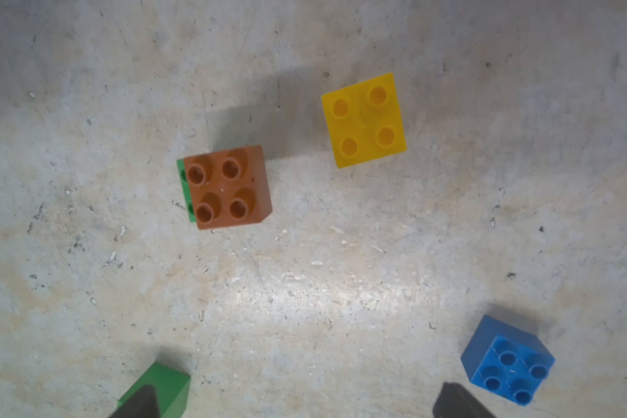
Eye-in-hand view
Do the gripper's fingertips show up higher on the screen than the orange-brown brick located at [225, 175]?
No.
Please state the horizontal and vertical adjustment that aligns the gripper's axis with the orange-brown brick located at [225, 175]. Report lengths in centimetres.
3.4 to the left, 4.0 up
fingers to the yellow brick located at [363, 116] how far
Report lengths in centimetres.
10.3
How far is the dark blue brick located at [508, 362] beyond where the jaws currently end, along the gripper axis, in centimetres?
5.5
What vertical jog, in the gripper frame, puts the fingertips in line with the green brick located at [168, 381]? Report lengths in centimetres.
12.1 down
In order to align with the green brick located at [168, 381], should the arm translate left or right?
left
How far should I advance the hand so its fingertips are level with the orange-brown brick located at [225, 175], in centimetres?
6.4
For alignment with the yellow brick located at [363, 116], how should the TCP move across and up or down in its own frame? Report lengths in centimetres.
2.5 to the right, 6.0 up
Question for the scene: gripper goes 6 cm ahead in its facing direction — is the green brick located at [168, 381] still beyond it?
Yes.
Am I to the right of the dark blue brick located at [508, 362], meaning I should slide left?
No.
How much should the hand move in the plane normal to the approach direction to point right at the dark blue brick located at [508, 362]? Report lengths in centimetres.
10.7 to the right, 5.4 down
